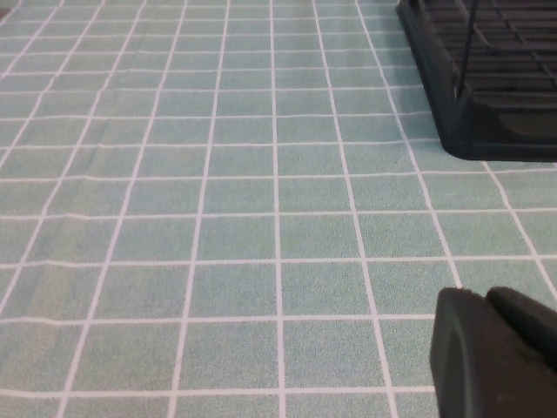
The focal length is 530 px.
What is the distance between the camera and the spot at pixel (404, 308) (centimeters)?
28.2 cm
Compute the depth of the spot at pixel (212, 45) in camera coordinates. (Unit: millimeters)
541 mm
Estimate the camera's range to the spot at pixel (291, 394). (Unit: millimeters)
247 mm
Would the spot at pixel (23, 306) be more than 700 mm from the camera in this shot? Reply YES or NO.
NO
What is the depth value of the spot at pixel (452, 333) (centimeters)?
9.3 cm
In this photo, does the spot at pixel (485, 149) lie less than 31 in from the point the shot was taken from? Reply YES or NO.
YES
